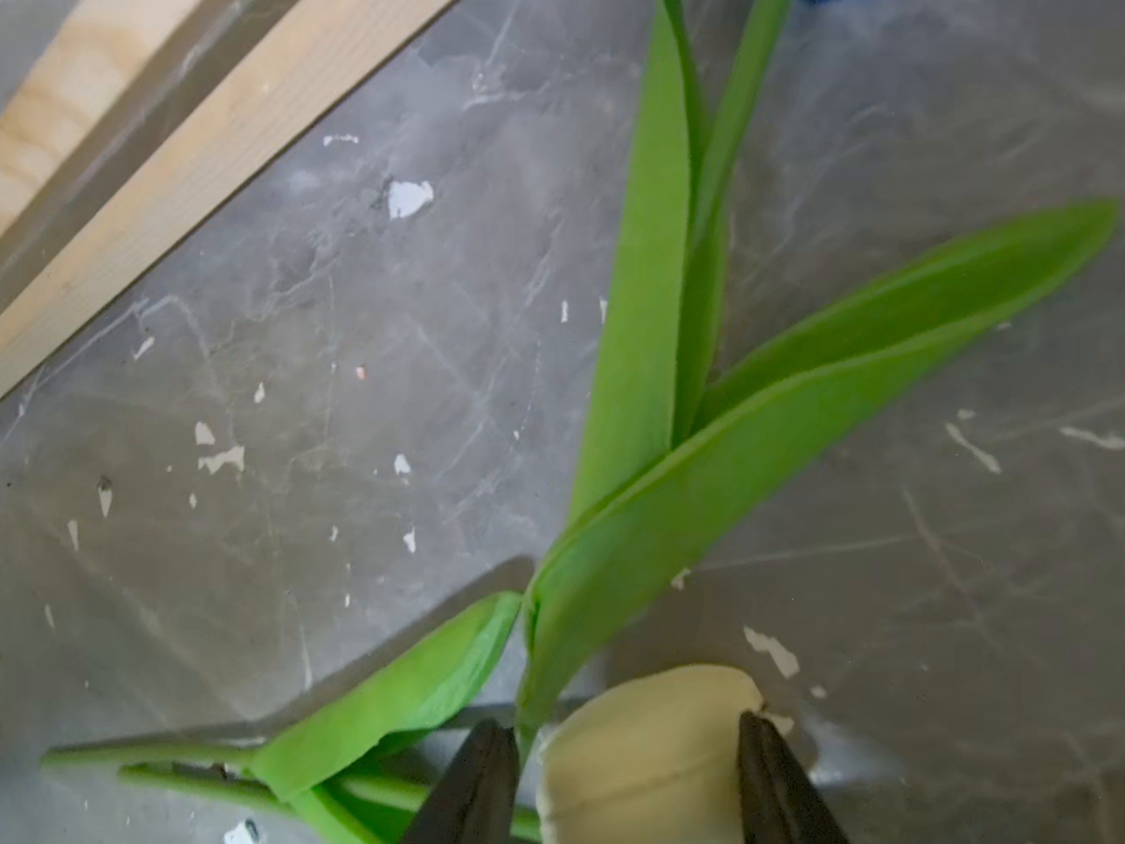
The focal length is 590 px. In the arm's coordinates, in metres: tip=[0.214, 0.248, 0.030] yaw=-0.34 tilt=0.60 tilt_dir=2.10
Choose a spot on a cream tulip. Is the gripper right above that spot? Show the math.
Cream tulip: pixel (642, 795)
Spot straight below the gripper: (620, 743)
Offset right in the image ≈ 0.005 m
Offset up in the image ≈ -0.007 m
Image right, in the arm's axes = (cos(yaw), sin(yaw)) = (cos(-0.34), sin(-0.34)) = (0.943, -0.333)
Image up, in the arm's axes = (-sin(yaw), cos(yaw)) = (0.333, 0.943)
Move = offset right × image right + offset up × image up = 0.005 × (0.943, -0.333) + (-0.007) × (0.333, 0.943) = (0.002, -0.008) m
Target = tip + move = (0.214, 0.248) + (0.002, -0.008) = (0.216, 0.240) m
Length of the move = √(0.002² + (-0.008)²) = 0.008 m
Lined up (within 0.02 m)? 0.008 < 0.02, so yes
